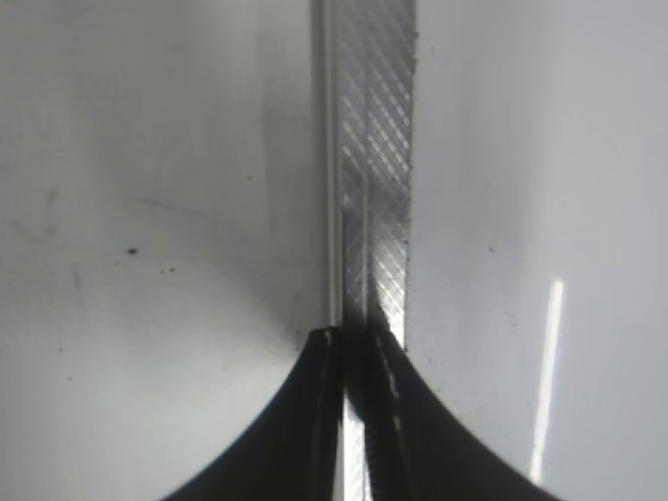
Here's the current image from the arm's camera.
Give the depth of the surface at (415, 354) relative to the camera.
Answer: approx. 12.8 cm
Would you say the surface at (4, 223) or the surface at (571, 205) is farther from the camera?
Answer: the surface at (571, 205)
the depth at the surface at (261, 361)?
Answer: approx. 12.3 cm
